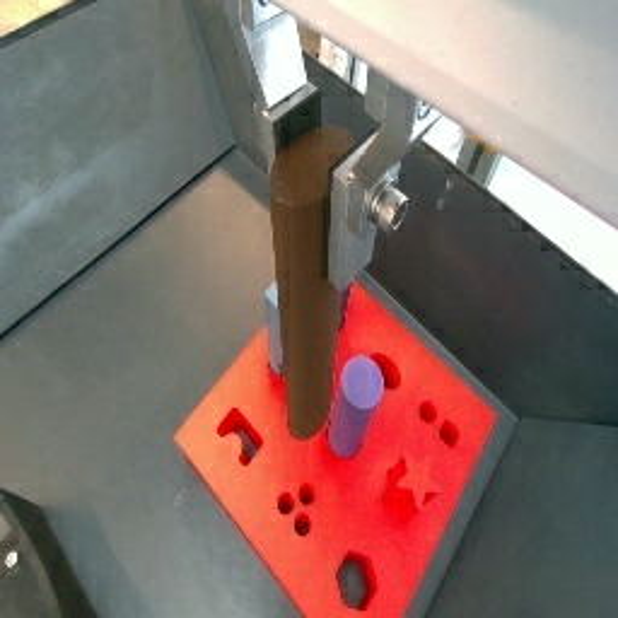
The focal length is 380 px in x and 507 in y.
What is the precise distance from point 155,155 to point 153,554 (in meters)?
0.385

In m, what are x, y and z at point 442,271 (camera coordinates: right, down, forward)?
(0.164, -0.032, 0.436)

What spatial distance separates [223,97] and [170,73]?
0.079m

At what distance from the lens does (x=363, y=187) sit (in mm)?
111

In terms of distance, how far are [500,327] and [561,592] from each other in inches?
7.55

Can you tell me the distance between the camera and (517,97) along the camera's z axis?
63 millimetres

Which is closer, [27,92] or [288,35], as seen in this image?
[288,35]

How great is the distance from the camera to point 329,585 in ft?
1.038

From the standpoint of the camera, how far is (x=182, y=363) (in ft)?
1.462

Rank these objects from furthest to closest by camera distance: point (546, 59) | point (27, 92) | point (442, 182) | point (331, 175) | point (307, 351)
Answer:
point (27, 92)
point (442, 182)
point (307, 351)
point (331, 175)
point (546, 59)

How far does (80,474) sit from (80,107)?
34.0cm

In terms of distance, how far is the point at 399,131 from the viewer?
0.349 feet

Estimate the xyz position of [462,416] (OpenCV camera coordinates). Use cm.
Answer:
(16.3, 8.2, 38.2)

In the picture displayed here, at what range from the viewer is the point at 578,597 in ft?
0.962

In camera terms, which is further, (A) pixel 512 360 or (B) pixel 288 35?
(A) pixel 512 360

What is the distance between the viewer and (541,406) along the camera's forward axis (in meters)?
0.412

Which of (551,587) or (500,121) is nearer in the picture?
(500,121)

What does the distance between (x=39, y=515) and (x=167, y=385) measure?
0.149 m

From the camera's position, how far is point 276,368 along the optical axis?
382mm

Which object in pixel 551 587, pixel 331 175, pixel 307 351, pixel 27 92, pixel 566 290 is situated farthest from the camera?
pixel 27 92

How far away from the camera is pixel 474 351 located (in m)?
0.444

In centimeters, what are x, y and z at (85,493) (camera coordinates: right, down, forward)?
(-22.2, 14.3, 38.4)

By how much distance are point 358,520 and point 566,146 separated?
32.2cm
